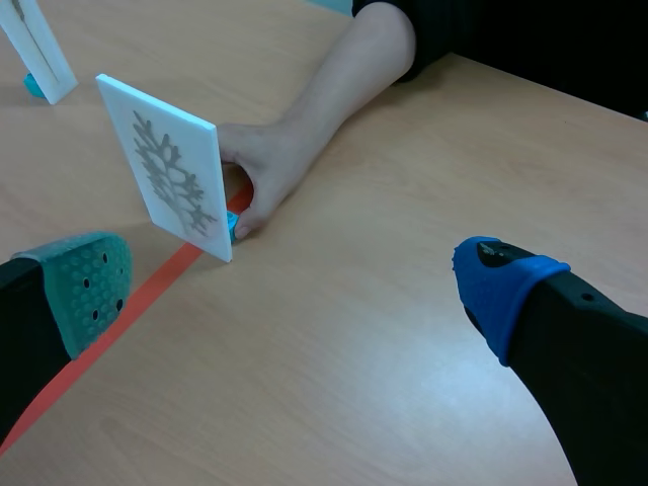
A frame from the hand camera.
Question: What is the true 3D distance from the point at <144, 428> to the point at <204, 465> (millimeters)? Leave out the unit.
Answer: 50

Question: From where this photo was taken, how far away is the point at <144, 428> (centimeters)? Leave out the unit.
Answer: 27.5

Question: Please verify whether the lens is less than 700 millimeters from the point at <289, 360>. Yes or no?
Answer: Yes

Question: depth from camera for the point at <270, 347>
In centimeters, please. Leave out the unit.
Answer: 31.7

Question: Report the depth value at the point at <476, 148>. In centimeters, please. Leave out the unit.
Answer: 48.1

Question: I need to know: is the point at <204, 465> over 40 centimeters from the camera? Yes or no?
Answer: No

